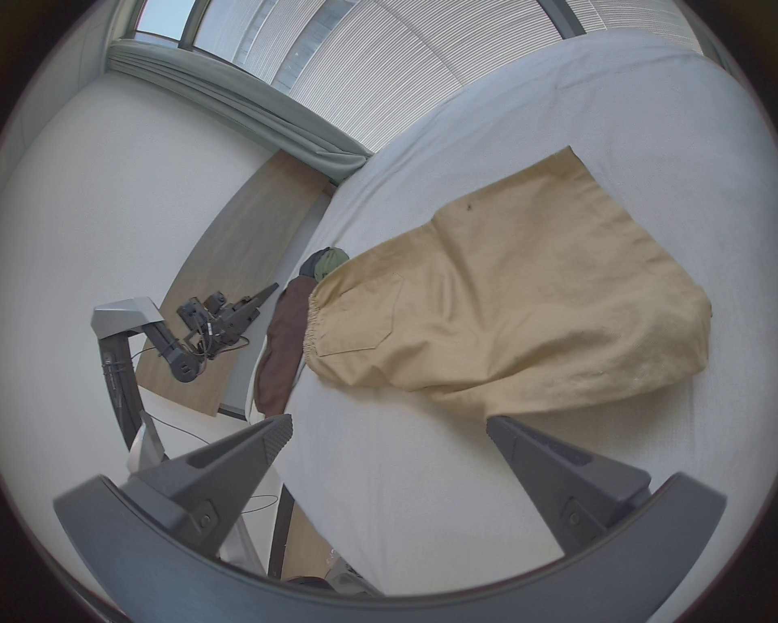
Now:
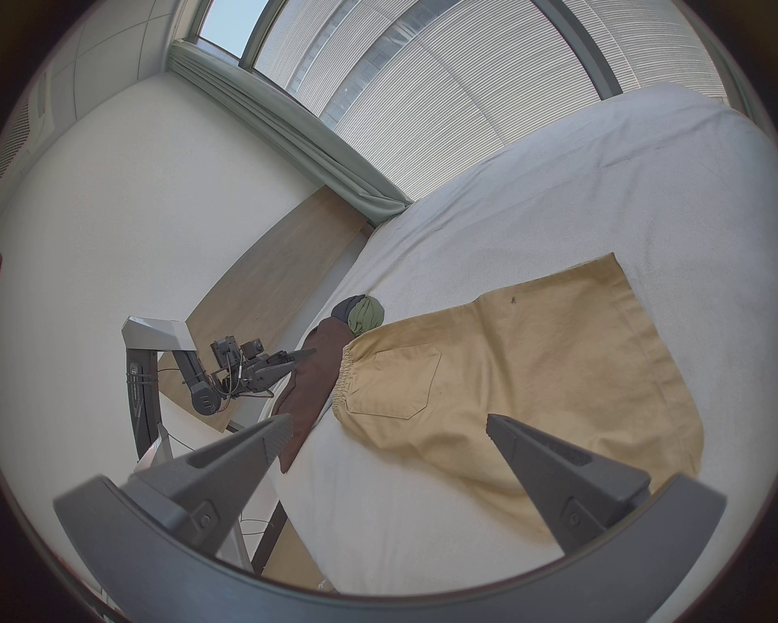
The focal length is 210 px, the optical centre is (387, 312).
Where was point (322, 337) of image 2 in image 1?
[291, 296]
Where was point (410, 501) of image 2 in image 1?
[387, 437]
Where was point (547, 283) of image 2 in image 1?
[504, 186]
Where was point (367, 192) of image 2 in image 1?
[325, 149]
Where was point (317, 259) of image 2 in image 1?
[281, 225]
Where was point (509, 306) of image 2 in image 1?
[466, 213]
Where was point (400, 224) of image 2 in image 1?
[361, 175]
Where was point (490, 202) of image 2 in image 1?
[448, 136]
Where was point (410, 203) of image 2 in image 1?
[371, 155]
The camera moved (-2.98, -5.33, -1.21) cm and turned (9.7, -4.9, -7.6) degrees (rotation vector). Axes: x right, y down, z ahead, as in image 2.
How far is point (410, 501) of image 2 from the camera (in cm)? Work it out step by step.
Same point in image 1: (387, 437)
Lens distortion: too large to triangulate
Depth by eye ≈ 19.2 cm
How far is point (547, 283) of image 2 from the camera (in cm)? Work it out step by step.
Same point in image 1: (504, 186)
Lens distortion: too large to triangulate
Depth by eye ≈ 21.3 cm
